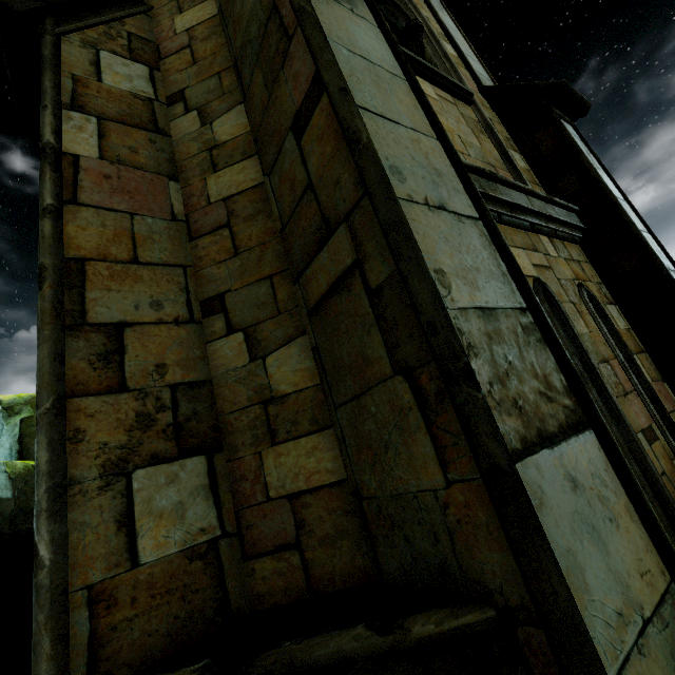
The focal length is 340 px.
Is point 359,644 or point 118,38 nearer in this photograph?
point 359,644

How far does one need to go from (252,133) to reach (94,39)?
1672mm

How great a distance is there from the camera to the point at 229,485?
1.86 meters

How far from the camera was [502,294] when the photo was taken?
4.99 ft

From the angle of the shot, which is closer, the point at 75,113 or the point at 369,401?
the point at 369,401

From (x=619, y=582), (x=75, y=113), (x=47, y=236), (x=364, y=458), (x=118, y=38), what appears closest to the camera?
(x=619, y=582)

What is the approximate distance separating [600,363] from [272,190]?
126 inches

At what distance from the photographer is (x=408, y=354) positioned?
1.34 m

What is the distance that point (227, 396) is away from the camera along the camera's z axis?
2.01m

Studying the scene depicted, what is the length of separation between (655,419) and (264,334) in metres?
3.63

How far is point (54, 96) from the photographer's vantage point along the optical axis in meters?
2.33

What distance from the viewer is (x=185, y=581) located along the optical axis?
1588mm

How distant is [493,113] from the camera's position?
16.9ft

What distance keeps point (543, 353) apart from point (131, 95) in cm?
350

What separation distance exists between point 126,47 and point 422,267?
11.7 ft

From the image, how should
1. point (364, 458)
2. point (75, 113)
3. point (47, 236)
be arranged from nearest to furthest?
1. point (364, 458)
2. point (47, 236)
3. point (75, 113)

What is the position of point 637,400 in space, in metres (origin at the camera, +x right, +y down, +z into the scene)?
(2.80, 0.59, 3.15)

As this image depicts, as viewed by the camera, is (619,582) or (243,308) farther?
(243,308)

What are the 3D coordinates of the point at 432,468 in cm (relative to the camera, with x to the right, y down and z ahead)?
(36, 49, 127)

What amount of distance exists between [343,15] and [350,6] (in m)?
0.24

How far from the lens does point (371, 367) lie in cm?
153

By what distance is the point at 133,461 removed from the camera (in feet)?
5.54

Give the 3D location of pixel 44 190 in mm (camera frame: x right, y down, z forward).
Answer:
(-1748, -879, 2016)
